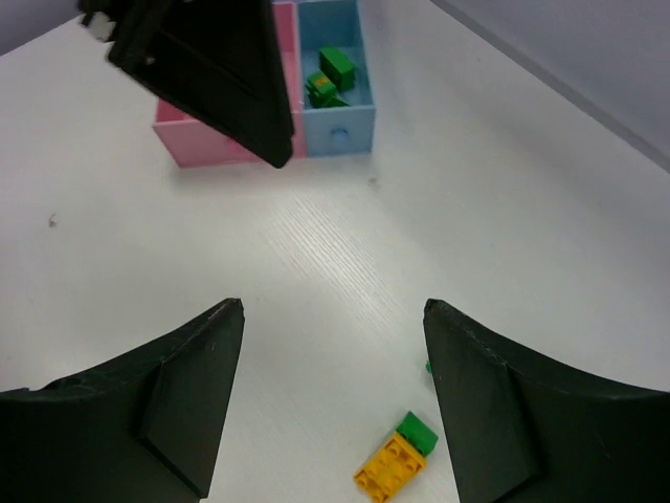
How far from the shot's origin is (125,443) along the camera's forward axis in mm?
69

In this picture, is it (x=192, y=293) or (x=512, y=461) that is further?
(x=192, y=293)

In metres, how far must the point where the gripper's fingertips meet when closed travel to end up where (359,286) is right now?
0.26

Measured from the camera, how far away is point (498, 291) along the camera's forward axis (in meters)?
0.40

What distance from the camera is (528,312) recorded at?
39.4 centimetres

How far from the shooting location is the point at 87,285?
41.8 cm

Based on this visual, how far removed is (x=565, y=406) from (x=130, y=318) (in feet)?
1.37

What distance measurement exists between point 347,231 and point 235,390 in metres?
0.19

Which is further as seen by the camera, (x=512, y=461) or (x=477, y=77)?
(x=477, y=77)

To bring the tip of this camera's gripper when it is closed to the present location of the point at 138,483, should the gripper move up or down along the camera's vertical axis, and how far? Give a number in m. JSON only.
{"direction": "down", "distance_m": 0.022}

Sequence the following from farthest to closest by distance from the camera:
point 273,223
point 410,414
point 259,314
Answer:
point 273,223, point 259,314, point 410,414

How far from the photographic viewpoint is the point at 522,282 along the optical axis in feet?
1.33

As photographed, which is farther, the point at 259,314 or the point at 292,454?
the point at 259,314

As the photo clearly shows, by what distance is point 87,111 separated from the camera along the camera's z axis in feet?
1.67

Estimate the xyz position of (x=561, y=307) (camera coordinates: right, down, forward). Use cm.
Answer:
(22.2, 5.6, 39.5)

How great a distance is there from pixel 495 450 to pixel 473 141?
1.451 ft

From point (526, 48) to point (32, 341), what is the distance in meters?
0.66

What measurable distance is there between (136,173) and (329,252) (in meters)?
0.24

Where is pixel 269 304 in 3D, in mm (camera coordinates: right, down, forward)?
(-61, 53, 405)

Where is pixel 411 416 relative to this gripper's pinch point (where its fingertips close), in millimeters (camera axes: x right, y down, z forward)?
(66, 117, 191)

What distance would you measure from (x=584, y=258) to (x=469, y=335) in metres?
0.38

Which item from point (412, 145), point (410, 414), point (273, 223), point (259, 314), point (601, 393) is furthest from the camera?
point (412, 145)

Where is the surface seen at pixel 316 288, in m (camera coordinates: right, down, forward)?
(-0.015, 0.038, 0.410)

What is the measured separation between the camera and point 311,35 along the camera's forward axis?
0.51 m

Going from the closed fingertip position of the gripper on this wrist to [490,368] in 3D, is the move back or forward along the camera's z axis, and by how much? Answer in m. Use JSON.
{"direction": "back", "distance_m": 0.064}

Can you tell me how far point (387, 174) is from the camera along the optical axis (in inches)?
18.06

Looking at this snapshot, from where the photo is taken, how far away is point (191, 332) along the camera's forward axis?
0.356 feet
